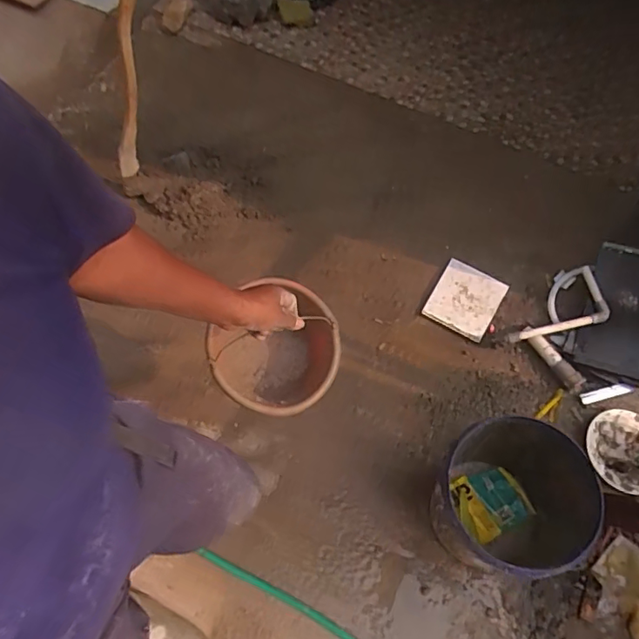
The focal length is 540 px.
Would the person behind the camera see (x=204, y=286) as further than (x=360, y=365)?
No

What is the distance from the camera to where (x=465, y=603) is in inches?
52.97

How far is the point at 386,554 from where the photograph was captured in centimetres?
138.6

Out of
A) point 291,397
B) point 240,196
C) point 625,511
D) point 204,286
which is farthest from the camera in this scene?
point 240,196

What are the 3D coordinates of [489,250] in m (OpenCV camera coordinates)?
(0.559, -0.227, 1.760)

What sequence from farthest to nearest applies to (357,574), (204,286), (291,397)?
(357,574), (291,397), (204,286)

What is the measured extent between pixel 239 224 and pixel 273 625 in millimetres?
1230

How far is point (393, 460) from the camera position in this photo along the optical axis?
1.482 meters

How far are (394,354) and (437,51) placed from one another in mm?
1188

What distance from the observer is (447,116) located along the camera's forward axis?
77.33 inches

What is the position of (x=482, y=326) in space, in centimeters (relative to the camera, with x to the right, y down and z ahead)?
(51.8, 2.3, 170.1)

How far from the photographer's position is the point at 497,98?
6.483ft

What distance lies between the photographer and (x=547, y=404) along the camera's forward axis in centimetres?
161.6

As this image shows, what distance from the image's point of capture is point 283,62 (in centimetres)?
210.8

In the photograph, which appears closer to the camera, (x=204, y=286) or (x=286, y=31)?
(x=204, y=286)

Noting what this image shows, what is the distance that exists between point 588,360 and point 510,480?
476 mm

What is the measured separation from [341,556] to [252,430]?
413 millimetres

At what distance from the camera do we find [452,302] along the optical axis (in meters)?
1.722

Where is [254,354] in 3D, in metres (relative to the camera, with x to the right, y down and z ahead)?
(-0.134, 0.073, 1.106)

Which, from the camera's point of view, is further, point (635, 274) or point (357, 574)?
point (635, 274)

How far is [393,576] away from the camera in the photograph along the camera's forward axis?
53.64 inches

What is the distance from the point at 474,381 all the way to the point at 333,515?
0.588 meters

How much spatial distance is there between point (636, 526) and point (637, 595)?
0.278 meters
